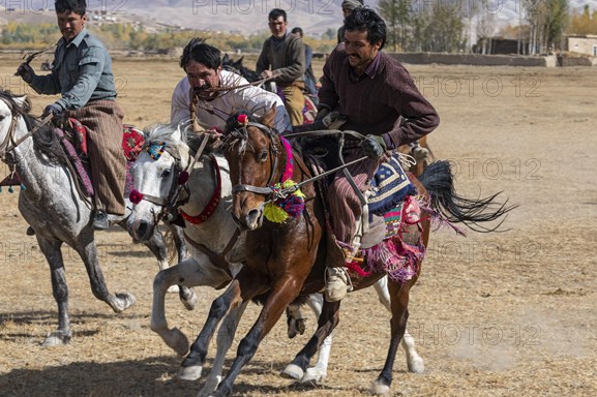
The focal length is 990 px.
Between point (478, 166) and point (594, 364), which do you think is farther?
point (478, 166)

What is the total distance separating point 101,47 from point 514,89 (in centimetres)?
3252

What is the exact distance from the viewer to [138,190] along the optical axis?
19.8 ft

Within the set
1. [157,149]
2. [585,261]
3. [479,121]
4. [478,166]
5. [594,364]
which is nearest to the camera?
[157,149]

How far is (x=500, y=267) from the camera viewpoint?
10.8 m

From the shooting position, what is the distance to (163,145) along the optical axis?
621 centimetres

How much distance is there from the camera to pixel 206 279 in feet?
22.3

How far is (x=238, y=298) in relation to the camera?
5.73m

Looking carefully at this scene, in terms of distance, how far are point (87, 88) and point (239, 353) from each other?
10.7 ft

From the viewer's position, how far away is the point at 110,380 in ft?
22.6

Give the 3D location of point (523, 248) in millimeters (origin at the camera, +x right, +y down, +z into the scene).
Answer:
(2653, 593, 11755)

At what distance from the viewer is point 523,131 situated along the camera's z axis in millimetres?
24697

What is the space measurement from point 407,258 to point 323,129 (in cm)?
110

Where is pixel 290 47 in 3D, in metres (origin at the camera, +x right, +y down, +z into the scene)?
(-0.10, -1.77, 11.57)

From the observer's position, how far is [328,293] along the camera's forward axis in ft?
20.2

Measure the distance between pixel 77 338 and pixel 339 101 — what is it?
3.17m

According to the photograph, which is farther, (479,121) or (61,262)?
(479,121)

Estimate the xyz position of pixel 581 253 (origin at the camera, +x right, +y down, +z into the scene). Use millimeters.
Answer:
(3245, 634, 11391)

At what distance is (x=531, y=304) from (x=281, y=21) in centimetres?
443

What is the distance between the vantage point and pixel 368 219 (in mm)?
6327

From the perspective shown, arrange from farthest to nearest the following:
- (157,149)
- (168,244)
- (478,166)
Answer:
(478,166) → (168,244) → (157,149)

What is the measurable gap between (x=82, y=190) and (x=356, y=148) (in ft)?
9.19
